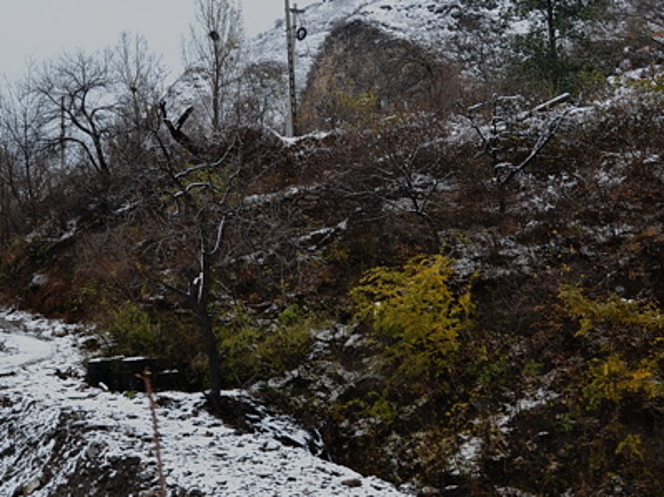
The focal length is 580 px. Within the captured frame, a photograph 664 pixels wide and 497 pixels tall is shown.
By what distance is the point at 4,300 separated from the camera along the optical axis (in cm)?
1851

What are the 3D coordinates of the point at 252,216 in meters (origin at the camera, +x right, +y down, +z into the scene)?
(-1.66, -0.65, 12.29)

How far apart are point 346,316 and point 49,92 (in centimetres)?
1916

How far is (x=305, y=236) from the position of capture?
14.0 metres

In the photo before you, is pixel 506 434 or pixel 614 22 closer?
pixel 506 434

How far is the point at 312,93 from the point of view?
1384 inches

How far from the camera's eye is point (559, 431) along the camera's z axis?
8.08 m

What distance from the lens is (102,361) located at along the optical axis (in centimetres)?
1016

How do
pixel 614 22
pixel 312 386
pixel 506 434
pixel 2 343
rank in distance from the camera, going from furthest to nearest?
1. pixel 614 22
2. pixel 2 343
3. pixel 312 386
4. pixel 506 434

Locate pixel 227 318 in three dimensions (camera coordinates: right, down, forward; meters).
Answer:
(-2.06, 1.39, 11.57)

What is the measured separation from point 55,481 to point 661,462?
755cm

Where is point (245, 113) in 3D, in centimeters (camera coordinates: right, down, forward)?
(-311, -486, 2142)

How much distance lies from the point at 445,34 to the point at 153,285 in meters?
28.9

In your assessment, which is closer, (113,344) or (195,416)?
(195,416)

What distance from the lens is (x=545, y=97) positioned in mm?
15723

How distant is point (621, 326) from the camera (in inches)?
352

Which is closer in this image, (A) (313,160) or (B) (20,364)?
(B) (20,364)

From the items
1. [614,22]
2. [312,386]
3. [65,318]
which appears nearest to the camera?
[312,386]

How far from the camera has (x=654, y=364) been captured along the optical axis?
26.3 ft

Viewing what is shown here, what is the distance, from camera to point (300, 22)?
53.4 meters

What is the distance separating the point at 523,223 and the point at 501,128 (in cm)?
317

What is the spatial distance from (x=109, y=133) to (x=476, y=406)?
19101 mm

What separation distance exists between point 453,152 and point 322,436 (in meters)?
8.45
